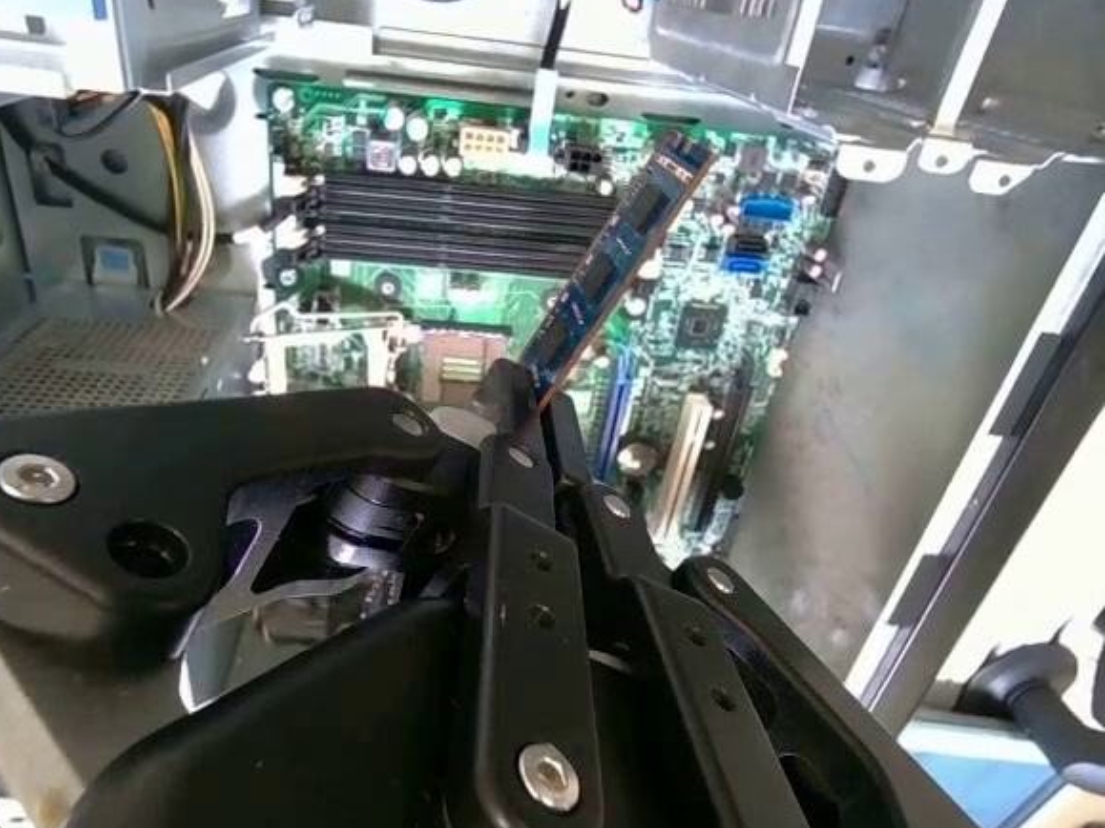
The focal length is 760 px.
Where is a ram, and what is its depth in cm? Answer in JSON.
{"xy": [621, 258], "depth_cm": 14.2}
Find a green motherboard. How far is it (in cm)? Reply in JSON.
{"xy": [726, 323], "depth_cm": 35.7}
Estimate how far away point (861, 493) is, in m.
0.311
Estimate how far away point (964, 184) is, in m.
0.259
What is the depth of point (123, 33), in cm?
15.6
